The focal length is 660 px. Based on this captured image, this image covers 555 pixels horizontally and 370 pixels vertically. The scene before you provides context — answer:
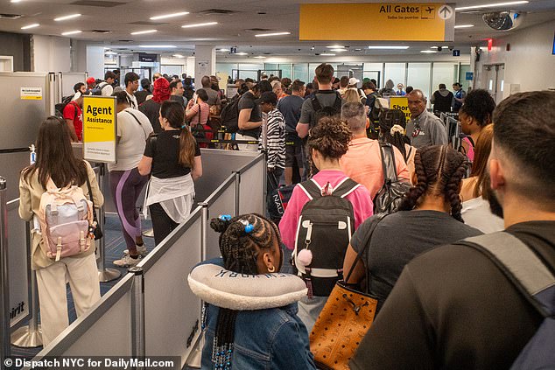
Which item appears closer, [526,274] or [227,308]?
[526,274]

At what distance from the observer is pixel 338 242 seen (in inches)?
124

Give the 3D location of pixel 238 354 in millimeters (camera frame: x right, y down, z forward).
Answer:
(-121, 528, 2062)

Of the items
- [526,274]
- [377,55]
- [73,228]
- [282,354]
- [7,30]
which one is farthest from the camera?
[377,55]

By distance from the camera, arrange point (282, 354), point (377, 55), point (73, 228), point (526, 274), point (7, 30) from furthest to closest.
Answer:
point (377, 55) → point (7, 30) → point (73, 228) → point (282, 354) → point (526, 274)

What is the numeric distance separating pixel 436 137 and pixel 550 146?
204 inches

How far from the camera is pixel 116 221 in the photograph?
9.01 meters

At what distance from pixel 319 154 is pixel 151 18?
41.0 feet

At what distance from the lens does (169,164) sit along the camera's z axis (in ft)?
18.6

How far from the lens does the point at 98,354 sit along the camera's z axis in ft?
7.41

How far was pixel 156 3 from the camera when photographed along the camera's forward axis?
1209cm

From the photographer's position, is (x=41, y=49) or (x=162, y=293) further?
(x=41, y=49)

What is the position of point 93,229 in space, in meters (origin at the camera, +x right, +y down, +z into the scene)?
(-1.20, 0.29, 4.32)

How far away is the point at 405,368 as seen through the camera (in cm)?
123

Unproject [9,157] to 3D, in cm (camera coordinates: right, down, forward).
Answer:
(-305, -32, 755)

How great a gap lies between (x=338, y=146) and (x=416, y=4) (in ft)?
23.3

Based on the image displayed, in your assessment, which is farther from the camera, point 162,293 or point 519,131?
point 162,293

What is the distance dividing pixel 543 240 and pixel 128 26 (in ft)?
57.5

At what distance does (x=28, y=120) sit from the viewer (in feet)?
25.1

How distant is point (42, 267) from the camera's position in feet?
13.8

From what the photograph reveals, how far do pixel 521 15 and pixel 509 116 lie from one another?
42.1 ft

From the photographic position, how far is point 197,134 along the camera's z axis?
29.2 feet

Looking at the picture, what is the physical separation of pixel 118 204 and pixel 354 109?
2.80m
